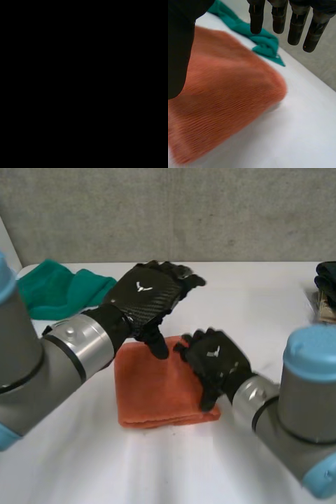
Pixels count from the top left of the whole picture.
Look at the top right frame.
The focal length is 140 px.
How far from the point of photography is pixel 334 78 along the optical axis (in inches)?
23.96

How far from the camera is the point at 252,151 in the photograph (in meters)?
0.17

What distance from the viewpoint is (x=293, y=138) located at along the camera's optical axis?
0.22 m

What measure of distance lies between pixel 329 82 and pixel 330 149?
447 millimetres

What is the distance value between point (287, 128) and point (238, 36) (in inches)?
15.65

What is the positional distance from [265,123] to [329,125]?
0.614ft

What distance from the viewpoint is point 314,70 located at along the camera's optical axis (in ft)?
2.18

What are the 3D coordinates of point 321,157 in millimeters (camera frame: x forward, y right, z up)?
(219, 110, -117)

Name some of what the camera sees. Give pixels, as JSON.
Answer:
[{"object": "orange cloth", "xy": [221, 101]}]

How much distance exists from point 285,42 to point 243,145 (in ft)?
2.28

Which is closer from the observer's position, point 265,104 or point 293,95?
point 265,104

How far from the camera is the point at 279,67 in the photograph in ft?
1.55

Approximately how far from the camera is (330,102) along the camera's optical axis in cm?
44.2

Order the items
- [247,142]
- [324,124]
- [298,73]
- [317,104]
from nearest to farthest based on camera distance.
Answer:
1. [247,142]
2. [324,124]
3. [317,104]
4. [298,73]

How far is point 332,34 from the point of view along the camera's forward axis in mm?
603

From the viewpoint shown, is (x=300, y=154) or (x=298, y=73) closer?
(x=300, y=154)

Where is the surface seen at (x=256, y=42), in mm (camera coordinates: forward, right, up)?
(531, 20, 161)

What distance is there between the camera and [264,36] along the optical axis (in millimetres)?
531
